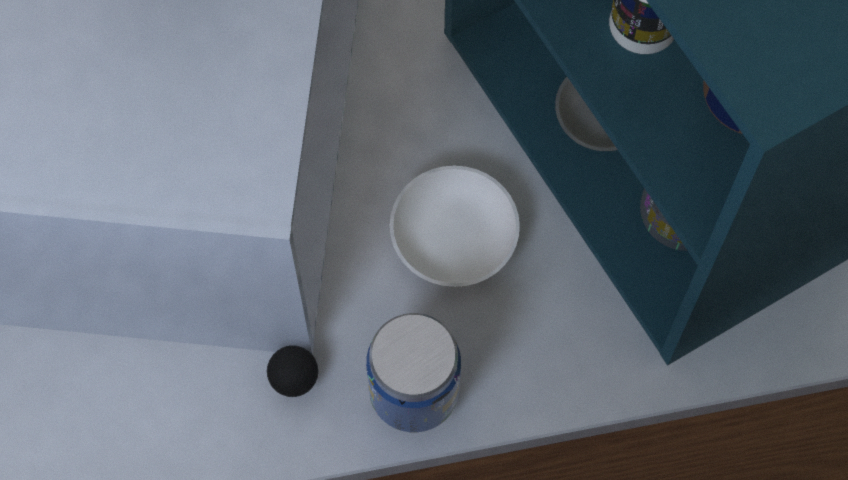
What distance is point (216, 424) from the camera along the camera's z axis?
135.4cm

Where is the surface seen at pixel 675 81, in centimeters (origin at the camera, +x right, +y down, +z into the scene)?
(17.6, -11.1, 122.3)

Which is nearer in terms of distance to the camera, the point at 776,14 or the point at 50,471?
the point at 776,14

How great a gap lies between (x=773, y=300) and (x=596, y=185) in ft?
0.551

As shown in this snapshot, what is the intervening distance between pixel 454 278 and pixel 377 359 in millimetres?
139

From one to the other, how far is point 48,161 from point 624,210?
481 millimetres

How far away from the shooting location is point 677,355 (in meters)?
1.357

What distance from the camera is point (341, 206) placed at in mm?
1419

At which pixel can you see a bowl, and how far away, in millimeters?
(454, 226), 1408 millimeters

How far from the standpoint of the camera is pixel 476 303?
1.389 metres

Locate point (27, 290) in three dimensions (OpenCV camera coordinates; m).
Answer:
(-0.293, 0.037, 1.293)

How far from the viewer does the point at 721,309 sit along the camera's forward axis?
4.256ft

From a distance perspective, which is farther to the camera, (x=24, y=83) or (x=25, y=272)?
(x=25, y=272)

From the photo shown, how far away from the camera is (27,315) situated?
135.2 centimetres

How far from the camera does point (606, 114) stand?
3.982 feet

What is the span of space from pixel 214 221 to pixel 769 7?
0.380 m

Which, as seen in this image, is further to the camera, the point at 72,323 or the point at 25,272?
the point at 72,323

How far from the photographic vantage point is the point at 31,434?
4.431 ft
